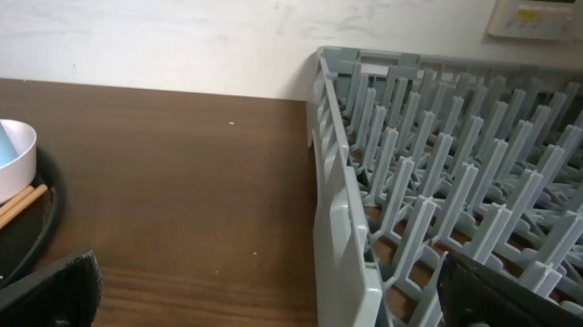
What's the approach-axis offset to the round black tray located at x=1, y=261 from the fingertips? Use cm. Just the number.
15.0
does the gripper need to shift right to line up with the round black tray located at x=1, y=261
no
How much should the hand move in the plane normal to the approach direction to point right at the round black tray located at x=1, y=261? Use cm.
left: 22.2, down: 14.4
